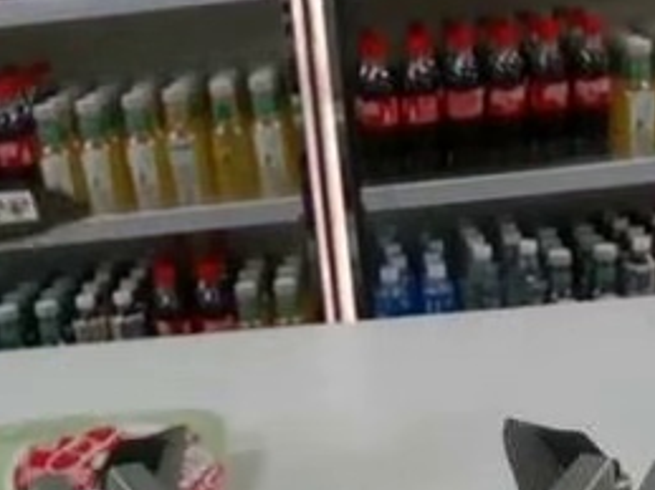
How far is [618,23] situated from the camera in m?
1.662

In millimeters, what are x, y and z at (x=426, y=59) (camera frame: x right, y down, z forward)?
(166, -305, 1417)

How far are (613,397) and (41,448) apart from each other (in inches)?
12.57

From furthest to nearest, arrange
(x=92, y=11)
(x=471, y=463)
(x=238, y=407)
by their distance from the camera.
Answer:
(x=92, y=11) → (x=238, y=407) → (x=471, y=463)

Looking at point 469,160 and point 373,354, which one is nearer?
point 373,354

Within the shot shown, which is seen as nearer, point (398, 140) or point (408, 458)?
point (408, 458)

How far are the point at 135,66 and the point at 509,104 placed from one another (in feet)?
2.488

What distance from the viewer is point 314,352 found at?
1.918 feet

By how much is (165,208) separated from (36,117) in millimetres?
258

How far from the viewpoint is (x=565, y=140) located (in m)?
1.435

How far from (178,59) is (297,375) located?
50.17 inches

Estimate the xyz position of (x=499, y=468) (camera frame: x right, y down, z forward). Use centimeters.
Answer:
(8.7, 11.3, 41.3)

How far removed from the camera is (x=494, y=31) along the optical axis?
141.4cm

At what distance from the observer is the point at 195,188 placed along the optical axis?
145.7cm

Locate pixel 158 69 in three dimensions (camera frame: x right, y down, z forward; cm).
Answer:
(-33.3, -34.4, 171.5)

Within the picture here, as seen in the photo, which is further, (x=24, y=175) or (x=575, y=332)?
(x=24, y=175)

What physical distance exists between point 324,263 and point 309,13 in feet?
1.257

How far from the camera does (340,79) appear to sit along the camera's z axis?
1.312 m

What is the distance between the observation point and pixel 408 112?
1.419 m

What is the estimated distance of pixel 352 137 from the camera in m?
1.366

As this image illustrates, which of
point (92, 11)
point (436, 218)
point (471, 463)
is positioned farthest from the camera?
point (436, 218)

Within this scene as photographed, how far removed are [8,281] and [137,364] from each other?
3.881ft

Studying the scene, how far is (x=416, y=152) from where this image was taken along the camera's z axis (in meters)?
1.447
